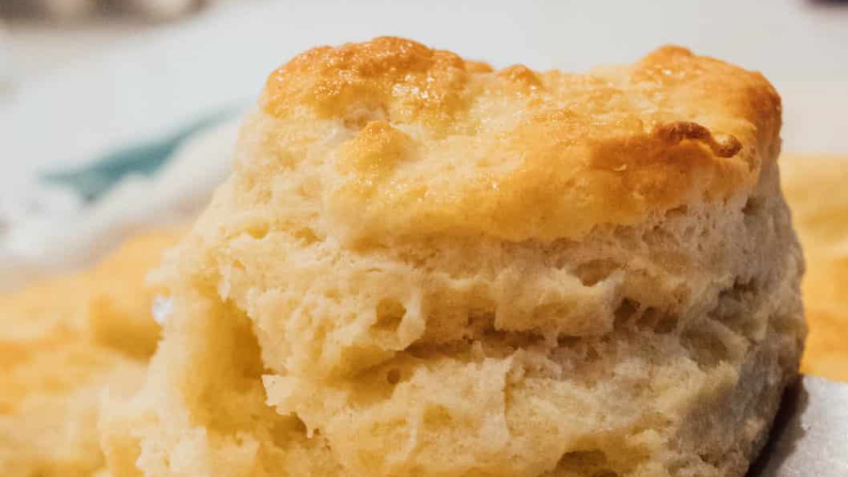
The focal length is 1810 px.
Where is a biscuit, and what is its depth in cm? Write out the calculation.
Location: (468, 321)
Endpoints: (117, 474), (780, 192)
Size in pixels = √((780 − 117)² + (474 − 192)²) = 720 px
Physical size ≈ 7.3 cm
Distance = focal length × physical size ÷ size in pixels = 1810 × 7.3 ÷ 720 = 18.4 cm
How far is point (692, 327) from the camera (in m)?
0.190
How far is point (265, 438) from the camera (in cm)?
19.0
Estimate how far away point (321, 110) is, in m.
0.188
